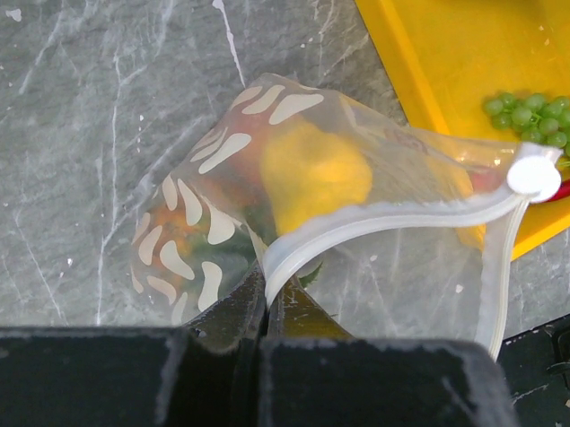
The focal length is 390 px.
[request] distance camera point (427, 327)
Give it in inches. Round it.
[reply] Around 16 in
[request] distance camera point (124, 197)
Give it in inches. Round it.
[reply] Around 14 in
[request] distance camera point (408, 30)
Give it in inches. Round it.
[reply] Around 16 in
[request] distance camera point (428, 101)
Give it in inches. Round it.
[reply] Around 14 in
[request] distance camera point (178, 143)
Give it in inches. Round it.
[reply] Around 14 in
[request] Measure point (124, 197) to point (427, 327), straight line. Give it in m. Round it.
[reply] Around 0.33 m
